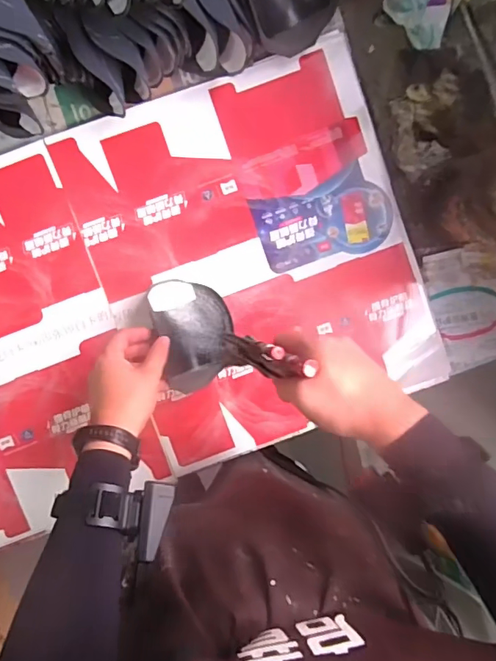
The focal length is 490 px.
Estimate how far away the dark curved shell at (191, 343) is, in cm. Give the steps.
Edges: (188, 281), (188, 393)
Actual size ≈ 14.2 cm
Size in the image = 393 - 281 = 112 px
Distance from the camera = focal length * actual size / size in the image = 490 * 14.2 / 112 = 62.1 cm
